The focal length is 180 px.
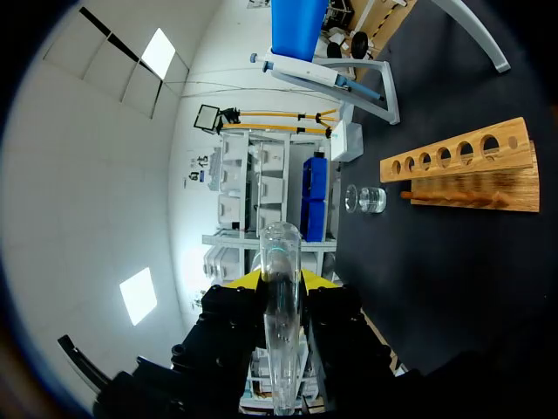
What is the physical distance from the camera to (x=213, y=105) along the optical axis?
7.388 feet

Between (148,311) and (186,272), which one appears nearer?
(148,311)

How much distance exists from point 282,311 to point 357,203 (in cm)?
32.3

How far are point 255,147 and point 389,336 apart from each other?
5.473 ft

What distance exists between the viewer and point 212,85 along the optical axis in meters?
2.23

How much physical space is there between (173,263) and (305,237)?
2069mm

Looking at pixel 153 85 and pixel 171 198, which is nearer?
pixel 153 85

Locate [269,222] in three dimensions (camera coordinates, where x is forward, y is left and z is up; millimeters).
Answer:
(1804, 127, -179)

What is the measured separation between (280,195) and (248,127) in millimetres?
731

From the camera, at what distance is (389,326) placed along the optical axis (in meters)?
0.28

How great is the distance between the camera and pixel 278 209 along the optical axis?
189.2 centimetres

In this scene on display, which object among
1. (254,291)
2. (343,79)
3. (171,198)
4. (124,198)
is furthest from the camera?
(171,198)

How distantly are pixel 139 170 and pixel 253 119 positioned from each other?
1.59 metres

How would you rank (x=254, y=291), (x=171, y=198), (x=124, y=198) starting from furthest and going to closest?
(x=171, y=198) → (x=124, y=198) → (x=254, y=291)

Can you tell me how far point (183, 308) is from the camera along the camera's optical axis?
2.46 meters

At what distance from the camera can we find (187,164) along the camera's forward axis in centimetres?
230.6

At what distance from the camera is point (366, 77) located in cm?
40.8

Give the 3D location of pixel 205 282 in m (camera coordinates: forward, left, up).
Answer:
(2.429, 1.170, -1.185)

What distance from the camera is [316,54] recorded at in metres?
2.06

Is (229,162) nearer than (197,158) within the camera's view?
Yes

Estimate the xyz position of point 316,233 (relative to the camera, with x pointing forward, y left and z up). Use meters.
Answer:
(1.806, -0.342, -0.295)

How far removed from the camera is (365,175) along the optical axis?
1.593 ft

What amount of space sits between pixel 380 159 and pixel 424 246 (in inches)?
9.49
